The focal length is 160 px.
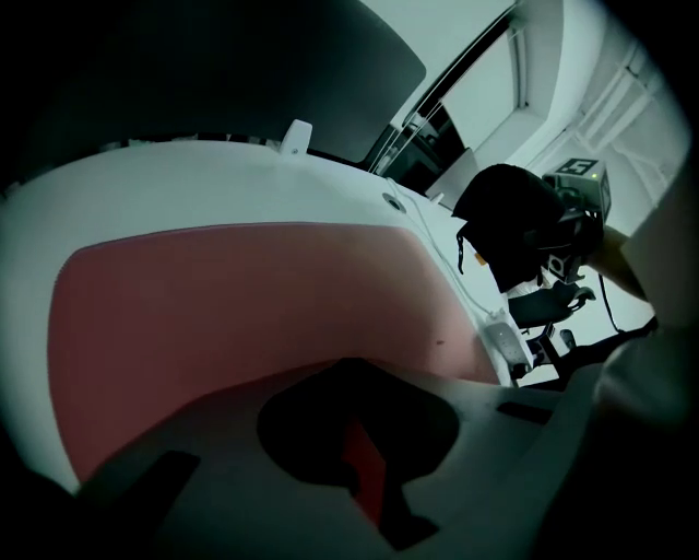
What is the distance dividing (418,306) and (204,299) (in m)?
0.20

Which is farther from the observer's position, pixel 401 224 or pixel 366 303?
pixel 401 224

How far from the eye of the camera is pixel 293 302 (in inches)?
4.32

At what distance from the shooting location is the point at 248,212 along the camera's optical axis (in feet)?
0.42

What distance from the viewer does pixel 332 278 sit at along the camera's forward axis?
139mm

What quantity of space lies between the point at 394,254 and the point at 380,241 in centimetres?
2.6

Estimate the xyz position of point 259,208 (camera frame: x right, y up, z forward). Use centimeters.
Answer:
(-8.5, 6.6, 13.8)

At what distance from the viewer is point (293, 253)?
132 millimetres

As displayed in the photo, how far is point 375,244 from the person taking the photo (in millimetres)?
203

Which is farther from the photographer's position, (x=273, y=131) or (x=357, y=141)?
(x=357, y=141)

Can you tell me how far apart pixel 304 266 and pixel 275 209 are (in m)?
0.07

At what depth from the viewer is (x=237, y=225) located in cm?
11.6

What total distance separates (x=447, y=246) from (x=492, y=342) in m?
0.25

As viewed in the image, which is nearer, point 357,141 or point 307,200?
point 307,200

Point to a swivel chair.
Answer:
[551, 305]

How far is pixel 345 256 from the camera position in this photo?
16.3cm

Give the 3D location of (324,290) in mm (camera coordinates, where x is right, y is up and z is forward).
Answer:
(-20, -10, 129)

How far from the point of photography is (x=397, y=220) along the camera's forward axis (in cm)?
29.0
